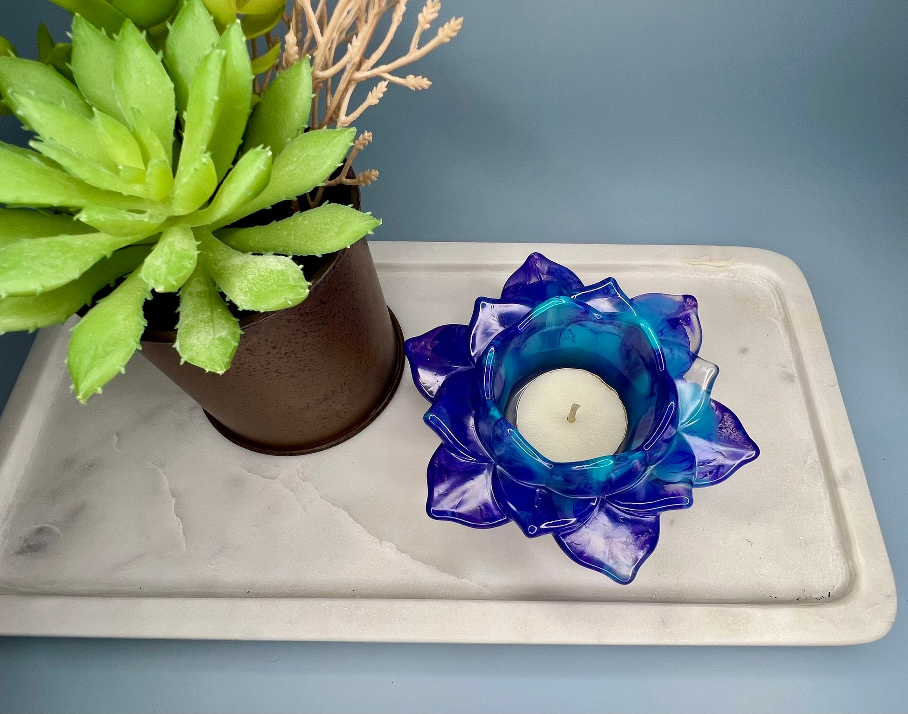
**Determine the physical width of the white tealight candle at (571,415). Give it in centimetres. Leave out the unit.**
4

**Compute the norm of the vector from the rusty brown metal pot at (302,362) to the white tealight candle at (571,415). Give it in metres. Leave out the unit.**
0.09

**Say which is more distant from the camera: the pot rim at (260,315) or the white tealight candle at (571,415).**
white tealight candle

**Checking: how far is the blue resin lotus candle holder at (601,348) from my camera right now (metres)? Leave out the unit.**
0.31

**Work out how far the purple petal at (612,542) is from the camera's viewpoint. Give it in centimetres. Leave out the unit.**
30

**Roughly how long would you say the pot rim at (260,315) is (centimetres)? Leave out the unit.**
7

